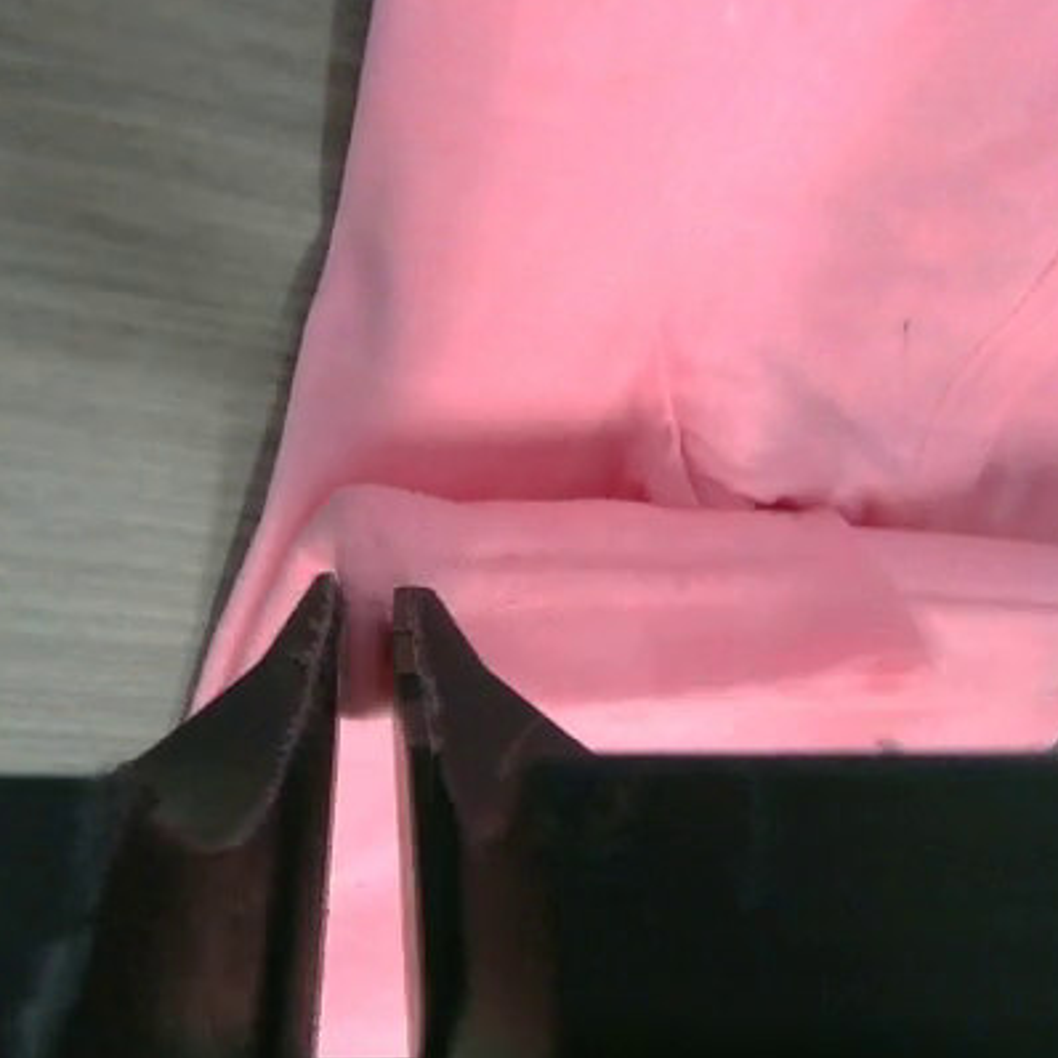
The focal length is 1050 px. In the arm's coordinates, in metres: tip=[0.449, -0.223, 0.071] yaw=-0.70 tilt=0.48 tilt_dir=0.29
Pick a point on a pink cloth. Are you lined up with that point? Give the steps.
Pink cloth: at (785, 261)
Spot straight below the gripper: (314, 475)
Error right in the image ≈ 0.088 m
Error up in the image ≈ 0.031 m
Image right, in the arm's axes = (cos(yaw), sin(yaw)) = (cos(-0.70), sin(-0.70)) = (0.765, -0.644)
Image up, in the arm's axes = (-sin(yaw), cos(yaw)) = (0.644, 0.765)
Move = error right × image right + error up × image up = 0.088 × (0.765, -0.644) + 0.031 × (0.644, 0.765) = (0.087, -0.033) m
Goal = tip + move = (0.449, -0.223) + (0.087, -0.033) = (0.536, -0.256) m
Distance to move = √(0.087² + (-0.033)²) = 0.093 m
Lined up (within 0.02 m)? 0.093 ≥ 0.02, so no
